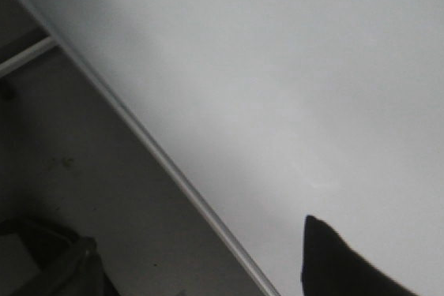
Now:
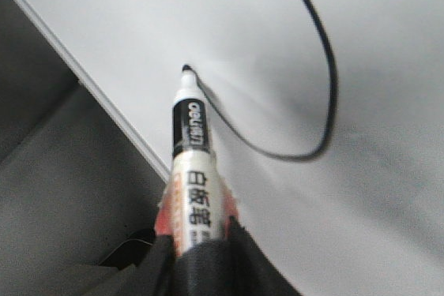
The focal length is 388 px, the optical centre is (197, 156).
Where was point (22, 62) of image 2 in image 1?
out of view
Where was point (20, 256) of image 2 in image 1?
out of view
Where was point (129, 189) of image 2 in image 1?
[13, 181]
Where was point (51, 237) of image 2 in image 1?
out of view
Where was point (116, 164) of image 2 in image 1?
[4, 157]
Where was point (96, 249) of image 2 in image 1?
out of view
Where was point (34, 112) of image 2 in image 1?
out of view
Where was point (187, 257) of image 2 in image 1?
on the gripper
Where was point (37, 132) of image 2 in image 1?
out of view
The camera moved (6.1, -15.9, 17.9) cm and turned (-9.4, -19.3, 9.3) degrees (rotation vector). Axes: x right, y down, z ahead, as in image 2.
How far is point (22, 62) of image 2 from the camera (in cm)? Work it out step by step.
In image 1: out of view, so can't triangulate
Depth ≈ 92.9 cm
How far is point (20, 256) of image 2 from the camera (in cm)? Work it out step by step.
In image 1: out of view, so can't triangulate
Depth ≈ 113.6 cm
